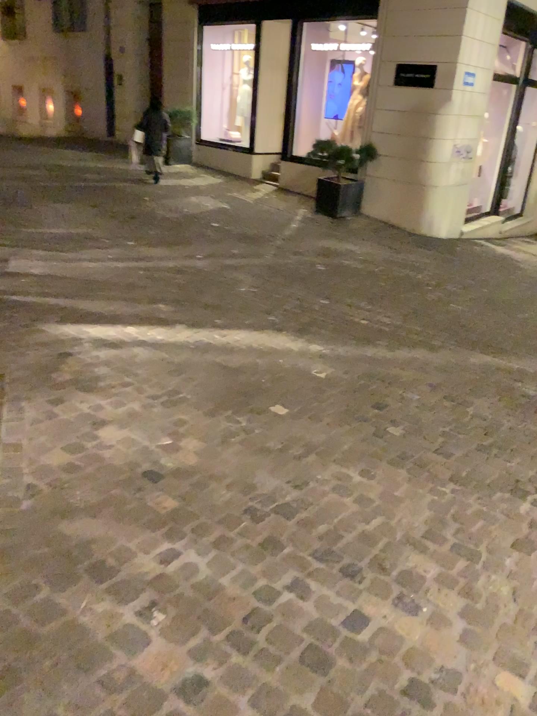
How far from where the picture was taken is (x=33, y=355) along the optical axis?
3.40 metres

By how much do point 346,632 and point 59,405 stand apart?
1.76 metres

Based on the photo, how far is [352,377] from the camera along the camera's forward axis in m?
3.77

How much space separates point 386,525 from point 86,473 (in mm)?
1191

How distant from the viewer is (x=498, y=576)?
2100 mm

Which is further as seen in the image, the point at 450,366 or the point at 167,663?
the point at 450,366

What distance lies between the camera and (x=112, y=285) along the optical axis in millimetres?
4832

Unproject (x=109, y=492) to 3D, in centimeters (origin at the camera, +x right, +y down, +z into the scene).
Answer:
(-60, 54, 226)

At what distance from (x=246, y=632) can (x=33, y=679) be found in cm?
57

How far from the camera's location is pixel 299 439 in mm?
2893

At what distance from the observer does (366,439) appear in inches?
118

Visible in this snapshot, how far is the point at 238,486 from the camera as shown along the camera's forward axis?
2418mm

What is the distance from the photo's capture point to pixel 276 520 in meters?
2.23

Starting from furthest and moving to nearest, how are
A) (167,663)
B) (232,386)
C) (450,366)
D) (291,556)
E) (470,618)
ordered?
(450,366)
(232,386)
(291,556)
(470,618)
(167,663)

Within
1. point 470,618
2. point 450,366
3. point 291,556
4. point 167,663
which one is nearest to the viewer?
point 167,663

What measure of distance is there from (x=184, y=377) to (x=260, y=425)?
0.64 meters

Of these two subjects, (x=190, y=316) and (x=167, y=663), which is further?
(x=190, y=316)

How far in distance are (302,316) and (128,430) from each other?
93.9 inches

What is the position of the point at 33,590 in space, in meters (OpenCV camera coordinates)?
(-0.68, 0.70, 1.74)

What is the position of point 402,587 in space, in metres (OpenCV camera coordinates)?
(0.45, 0.78, 1.97)

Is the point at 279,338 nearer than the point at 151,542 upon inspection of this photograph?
No

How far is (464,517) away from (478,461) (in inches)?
22.6

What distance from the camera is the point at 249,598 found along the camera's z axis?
6.00 ft
